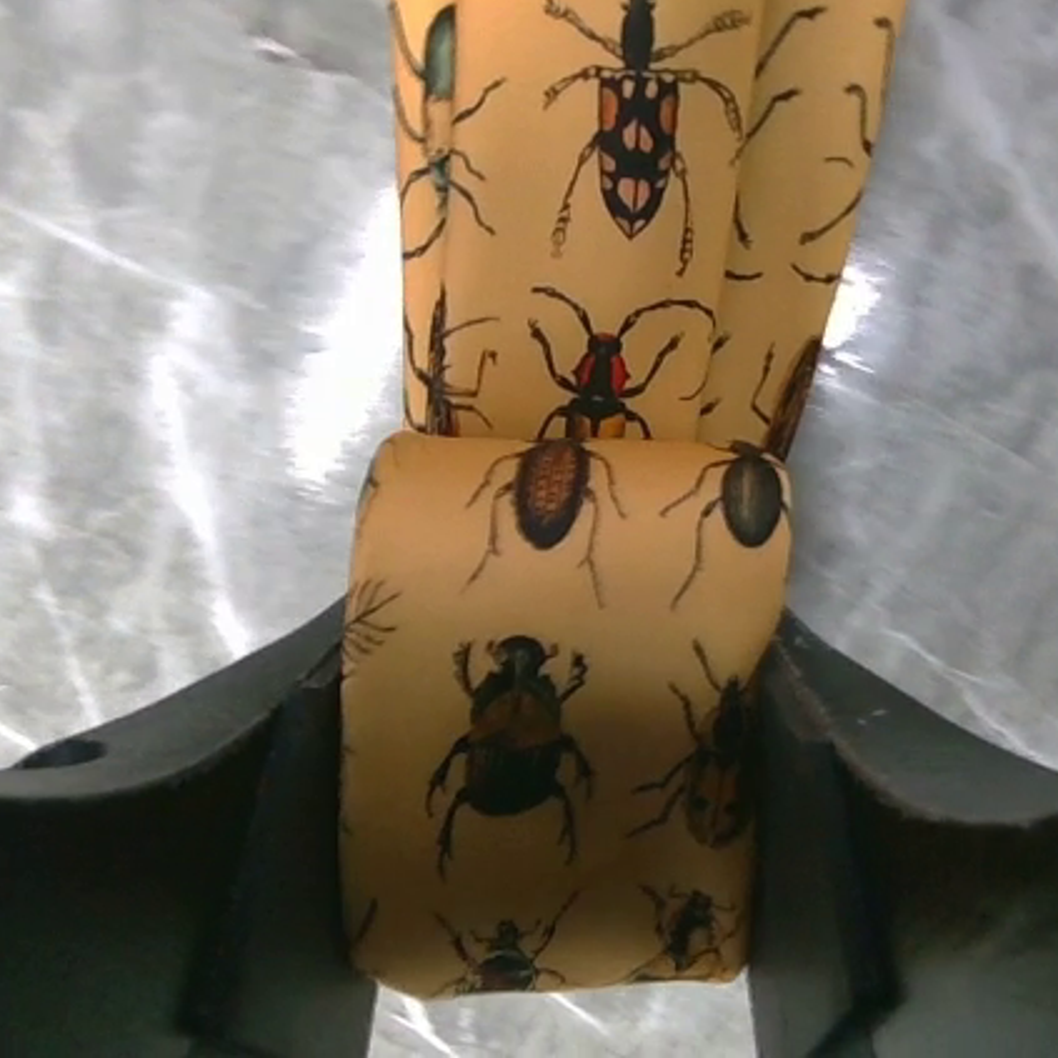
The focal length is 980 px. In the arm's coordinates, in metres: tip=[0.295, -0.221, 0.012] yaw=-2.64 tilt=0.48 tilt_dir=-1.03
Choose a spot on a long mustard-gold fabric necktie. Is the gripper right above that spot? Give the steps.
Long mustard-gold fabric necktie: pixel (646, 43)
Where the gripper would land: (573, 580)
Error right in the image ≈ 0.010 m
Error up in the image ≈ 0.075 m
Image right, in the arm's axes = (cos(yaw), sin(yaw)) = (cos(-2.64), sin(-2.64)) = (-0.877, -0.481)
Image up, in the arm's axes = (-sin(yaw), cos(yaw)) = (0.481, -0.877)
Move = error right × image right + error up × image up = 0.010 × (-0.877, -0.481) + 0.075 × (0.481, -0.877) = (0.027, -0.071) m
Goal = tip + move = (0.295, -0.221) + (0.027, -0.071) = (0.322, -0.292) m
Distance to move = √(0.027² + (-0.071)²) = 0.076 m
Lined up (within 0.02 m)? 0.076 ≥ 0.02, so no
